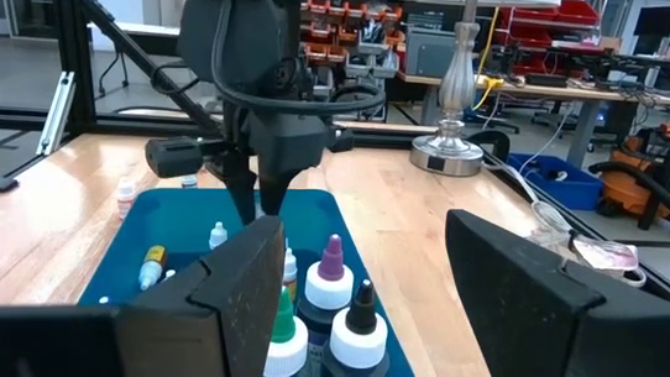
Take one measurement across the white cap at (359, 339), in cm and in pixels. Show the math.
Real span ≈ 2.7 cm
Edges: (330, 334), (385, 344)
Apparent span = √((385 - 330)² + (344 - 334)²) = 56 px
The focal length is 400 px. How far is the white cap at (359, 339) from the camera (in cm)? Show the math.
Depth = focal length · real span / apparent span = 400 · 2.7 / 56 = 19.3 cm
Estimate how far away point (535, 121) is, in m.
3.900
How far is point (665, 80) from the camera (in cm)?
324.0
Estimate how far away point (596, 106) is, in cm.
276.7
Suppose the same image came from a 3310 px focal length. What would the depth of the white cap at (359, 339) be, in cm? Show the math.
Depth = focal length · real span / apparent span = 3310 · 2.7 / 56 = 159.6 cm
